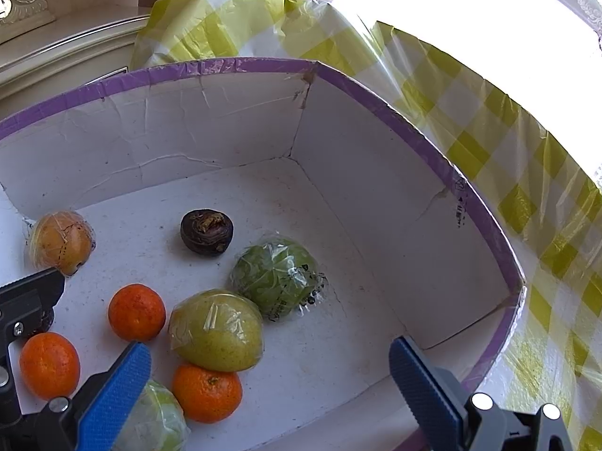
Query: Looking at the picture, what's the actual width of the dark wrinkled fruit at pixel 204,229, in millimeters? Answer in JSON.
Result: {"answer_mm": 41}
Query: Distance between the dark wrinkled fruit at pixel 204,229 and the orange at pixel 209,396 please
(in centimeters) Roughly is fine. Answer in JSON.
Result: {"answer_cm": 12}
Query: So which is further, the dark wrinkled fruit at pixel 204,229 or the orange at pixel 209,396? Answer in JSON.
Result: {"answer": "dark wrinkled fruit"}
